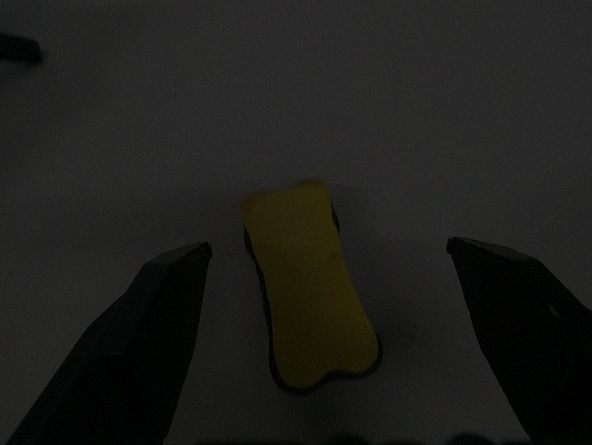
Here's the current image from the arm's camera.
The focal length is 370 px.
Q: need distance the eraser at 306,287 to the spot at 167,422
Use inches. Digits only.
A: 2.2
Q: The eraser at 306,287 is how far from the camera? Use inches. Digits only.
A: 4.5
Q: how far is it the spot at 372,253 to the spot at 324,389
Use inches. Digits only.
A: 1.9
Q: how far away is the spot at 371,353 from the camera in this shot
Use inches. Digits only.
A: 4.2
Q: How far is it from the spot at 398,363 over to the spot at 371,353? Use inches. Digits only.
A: 0.6
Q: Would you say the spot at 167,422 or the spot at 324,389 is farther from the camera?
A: spot at 324,389
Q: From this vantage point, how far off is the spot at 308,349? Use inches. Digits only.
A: 4.3
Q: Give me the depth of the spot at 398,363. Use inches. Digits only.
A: 4.6
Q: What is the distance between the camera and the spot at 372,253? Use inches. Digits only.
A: 5.3
